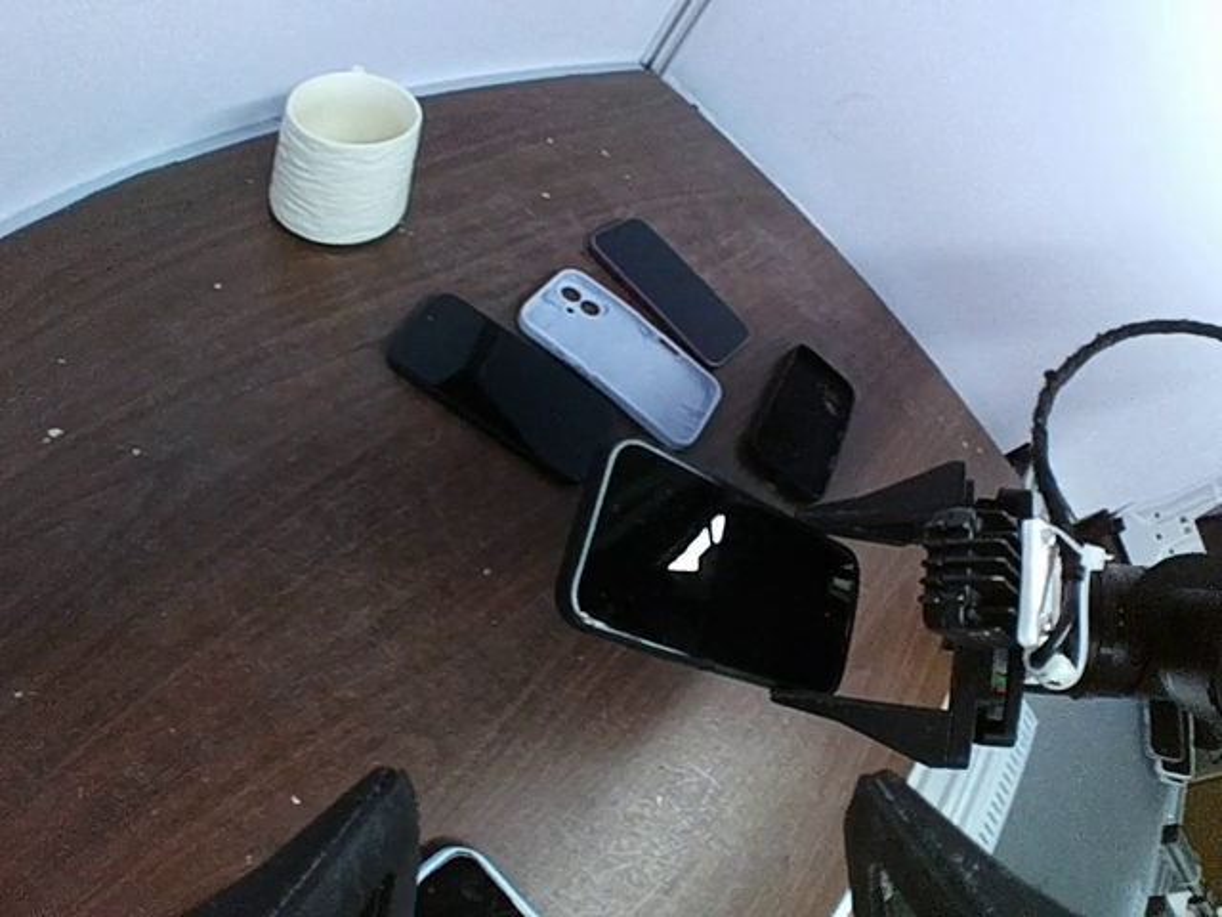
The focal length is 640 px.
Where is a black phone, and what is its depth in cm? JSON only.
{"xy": [631, 249], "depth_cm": 51.1}
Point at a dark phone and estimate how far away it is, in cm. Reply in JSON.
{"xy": [684, 572], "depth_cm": 23.4}
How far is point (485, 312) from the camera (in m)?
0.424
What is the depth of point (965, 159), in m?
0.595
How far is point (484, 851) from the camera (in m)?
0.280
